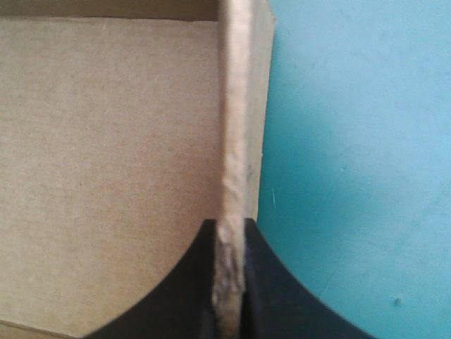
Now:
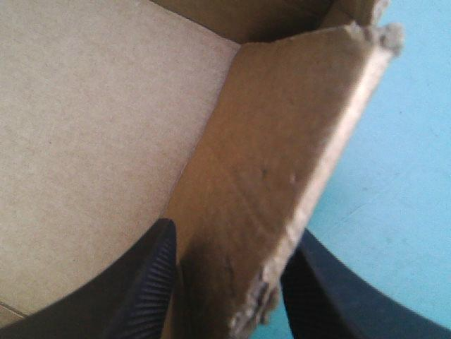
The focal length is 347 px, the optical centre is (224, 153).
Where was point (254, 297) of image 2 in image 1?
moved
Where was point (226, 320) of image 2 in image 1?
moved
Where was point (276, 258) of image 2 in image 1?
moved
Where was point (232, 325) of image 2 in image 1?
moved
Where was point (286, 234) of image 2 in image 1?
moved
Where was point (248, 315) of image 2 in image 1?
moved
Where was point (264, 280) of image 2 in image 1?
moved
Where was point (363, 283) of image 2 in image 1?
on the gripper
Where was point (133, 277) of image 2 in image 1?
on the gripper
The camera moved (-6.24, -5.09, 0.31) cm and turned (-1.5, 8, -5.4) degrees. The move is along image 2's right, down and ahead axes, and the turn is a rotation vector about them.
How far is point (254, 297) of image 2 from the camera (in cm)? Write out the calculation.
Same point in image 1: it moved, so can't triangulate
Depth by eye ≈ 7.5 cm
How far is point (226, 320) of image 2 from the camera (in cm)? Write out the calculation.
Same point in image 1: it moved, so can't triangulate
Depth by eye ≈ 8.0 cm
